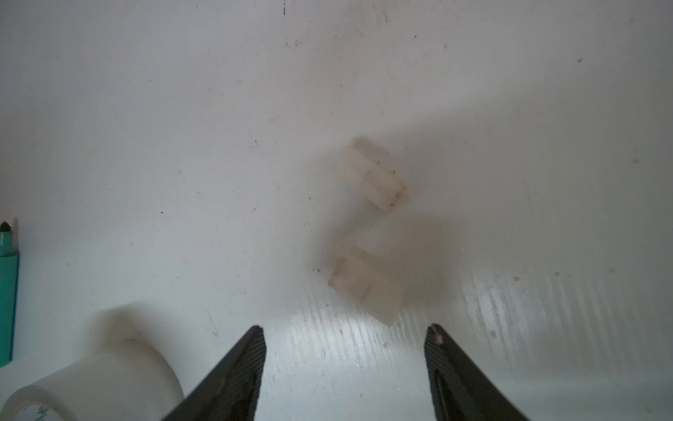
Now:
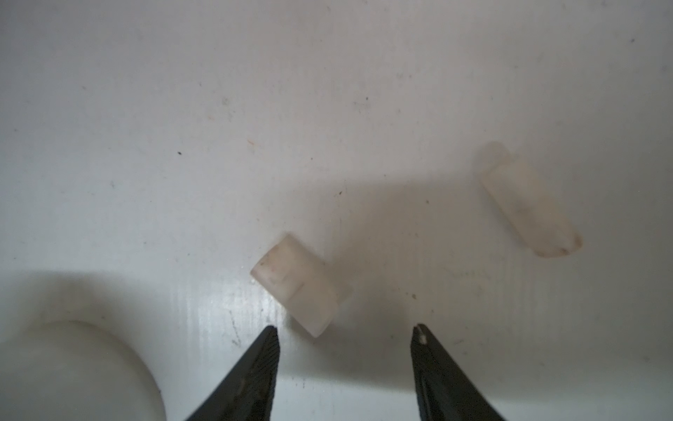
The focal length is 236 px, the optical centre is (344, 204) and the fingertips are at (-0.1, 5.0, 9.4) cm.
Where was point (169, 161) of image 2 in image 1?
[156, 219]
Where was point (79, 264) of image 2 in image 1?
[122, 300]
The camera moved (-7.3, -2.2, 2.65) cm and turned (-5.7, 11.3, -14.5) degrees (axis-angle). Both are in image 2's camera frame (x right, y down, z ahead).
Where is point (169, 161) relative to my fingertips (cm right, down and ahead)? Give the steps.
In image 1: (156, 219)
Lens distortion: small
With the camera's turn undone = (156, 219) rotated by (5.7, -11.3, 14.5) degrees = (68, 131)
Disparity in x = 68 - 169 = -101 px
Pixels from centre = 68 - 344 = -276 px
Depth = (focal length × move right - pixels from centre × move ahead) / disparity = (236 × (-7.3) - (-276) × 2.65) / (-101) = (-1722.8 - (-731.4)) / (-101) = -991.4 / (-101) = 9.8 cm
Right of the camera = (x - centre x) × depth / focal length = (169 - 344) × 9.8 / 236 = -7.3 cm
Down from the camera = (y - centre y) × depth / focal length = (161 - 204) × 9.8 / 236 = -1.8 cm
From the fingertips = (right, down, depth) - fingertips = (-7.3, -1.8, 9.8) - (-0.1, 5.0, 9.4) = (-7.2, -6.8, 0.4) cm
If I closed now, would that point be between the fingertips? no
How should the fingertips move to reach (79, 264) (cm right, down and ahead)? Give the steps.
In image 1: (122, 300)
Lens distortion: small
With the camera's turn undone = (122, 300) rotated by (5.7, -11.3, 14.5) degrees = (1, 217)
Disparity in x = 1 - 79 = -78 px
Pixels from centre = 1 - 344 = -343 px
Depth = (focal length × move right - pixels from centre × move ahead) / disparity = (236 × (-7.3) - (-343) × 2.65) / (-78) = (-1722.8 - (-908.95)) / (-78) = -813.85 / (-78) = 10.4 cm
Right of the camera = (x - centre x) × depth / focal length = (79 - 344) × 10.4 / 236 = -11.7 cm
Down from the camera = (y - centre y) × depth / focal length = (264 - 204) × 10.4 / 236 = 2.6 cm
From the fingertips = (right, down, depth) - fingertips = (-11.7, 2.6, 10.4) - (-0.1, 5.0, 9.4) = (-11.6, -2.4, 1.0) cm
If I closed now, would that point be between the fingertips? no
